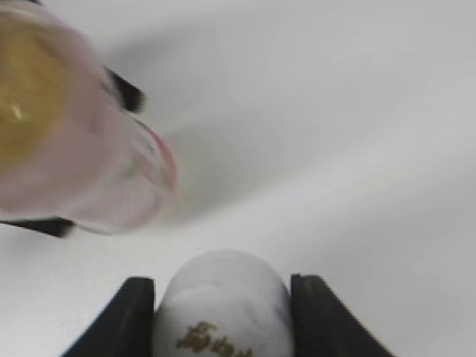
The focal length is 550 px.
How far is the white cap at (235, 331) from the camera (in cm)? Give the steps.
Real span: about 2.6 cm
Opposite edges: (154, 331), (292, 331)
Apparent span = 292 - 154 = 138 px
Distance = focal length * real span / apparent span = 550 * 2.6 / 138 = 10.4 cm
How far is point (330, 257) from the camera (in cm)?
37.1
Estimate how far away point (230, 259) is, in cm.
11.2
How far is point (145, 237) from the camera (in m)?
0.365
